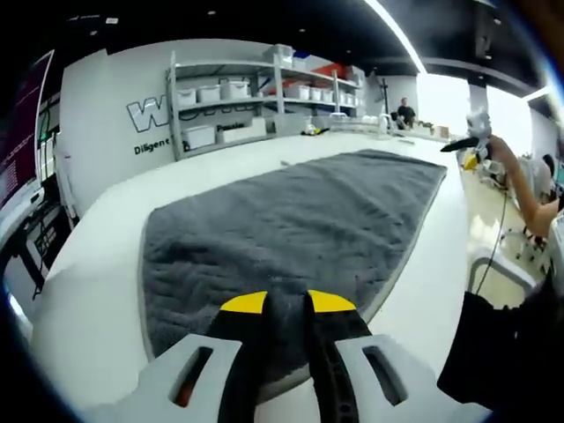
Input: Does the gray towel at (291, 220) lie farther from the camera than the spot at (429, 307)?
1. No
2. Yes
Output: 2.
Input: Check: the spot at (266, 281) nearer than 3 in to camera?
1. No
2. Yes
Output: 1.
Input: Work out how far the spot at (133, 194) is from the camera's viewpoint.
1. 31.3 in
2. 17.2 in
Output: 2.
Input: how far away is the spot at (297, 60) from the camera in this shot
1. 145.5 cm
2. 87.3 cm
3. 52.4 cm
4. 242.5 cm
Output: 4.
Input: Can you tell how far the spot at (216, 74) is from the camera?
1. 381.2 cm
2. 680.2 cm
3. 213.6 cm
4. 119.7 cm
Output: 3.
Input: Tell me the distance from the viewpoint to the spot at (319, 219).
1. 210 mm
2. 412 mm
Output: 1.
